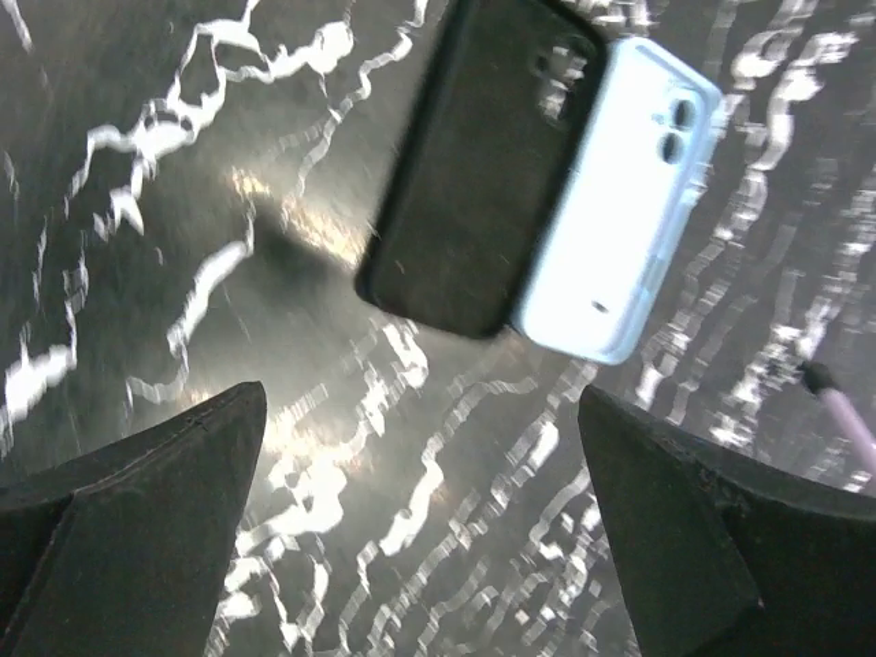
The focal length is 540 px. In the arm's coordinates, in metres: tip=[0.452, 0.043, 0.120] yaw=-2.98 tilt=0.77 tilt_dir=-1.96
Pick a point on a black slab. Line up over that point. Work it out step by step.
Black slab: at (479, 164)
Where the gripper would land: (324, 329)
Offset right in the picture ≈ 0.070 m
Offset up in the picture ≈ 0.070 m
Picture right, in the arm's axes = (cos(yaw), sin(yaw)) = (cos(-2.98), sin(-2.98)) = (-0.987, -0.161)
Picture up, in the arm's axes = (-sin(yaw), cos(yaw)) = (0.161, -0.987)
Move = offset right · picture right + offset up · picture up = 0.070 · (-0.987, -0.161) + 0.070 · (0.161, -0.987) = (-0.058, -0.080) m
Goal = tip + move = (0.452, 0.043) + (-0.058, -0.080) = (0.394, -0.037) m
Distance to move = √((-0.058)² + (-0.080)²) = 0.099 m
Already lined up (within 0.02 m)? 0.099 ≥ 0.02, so no
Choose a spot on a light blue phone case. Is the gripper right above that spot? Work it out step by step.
Light blue phone case: at (616, 192)
Where the gripper would land: (324, 329)
Offset right in the picture ≈ 0.149 m
Offset up in the picture ≈ 0.059 m
Picture right, in the arm's axes = (cos(yaw), sin(yaw)) = (cos(-2.98), sin(-2.98)) = (-0.987, -0.161)
Picture up, in the arm's axes = (-sin(yaw), cos(yaw)) = (0.161, -0.987)
Move = offset right · picture right + offset up · picture up = 0.149 · (-0.987, -0.161) + 0.059 · (0.161, -0.987) = (-0.138, -0.082) m
Goal = tip + move = (0.452, 0.043) + (-0.138, -0.082) = (0.314, -0.039) m
Distance to move = √((-0.138)² + (-0.082)²) = 0.161 m
Lined up (within 0.02 m)? 0.161 ≥ 0.02, so no
